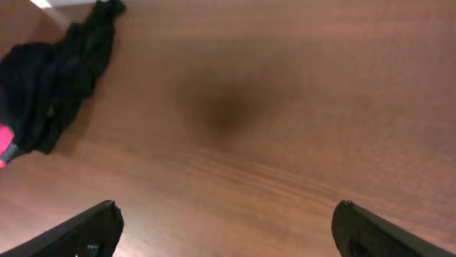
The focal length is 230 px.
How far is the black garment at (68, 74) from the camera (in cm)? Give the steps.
True size ≈ 18.6 cm
Edges: (27, 44), (92, 91)
Size in pixels = √((92 − 27)² + (91 − 44)²) = 80 px
Distance = focal length × true size ÷ size in pixels = 230 × 18.6 ÷ 80 = 53.5 cm
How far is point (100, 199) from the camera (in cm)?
43.4
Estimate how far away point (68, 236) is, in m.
0.066
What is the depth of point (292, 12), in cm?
43.0
